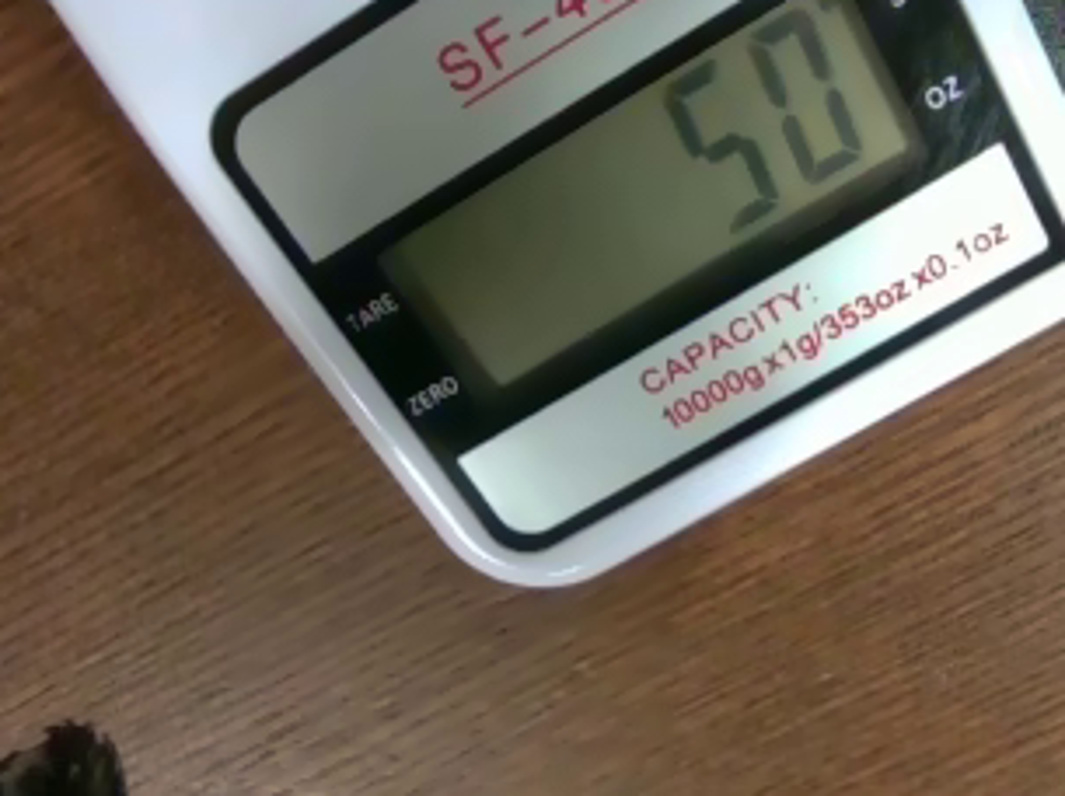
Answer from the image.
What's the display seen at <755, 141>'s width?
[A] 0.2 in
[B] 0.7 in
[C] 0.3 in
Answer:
B
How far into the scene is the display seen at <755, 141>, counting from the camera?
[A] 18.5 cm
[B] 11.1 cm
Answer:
B
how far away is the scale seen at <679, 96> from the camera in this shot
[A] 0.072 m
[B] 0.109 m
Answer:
B
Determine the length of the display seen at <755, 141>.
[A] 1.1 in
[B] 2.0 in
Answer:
B
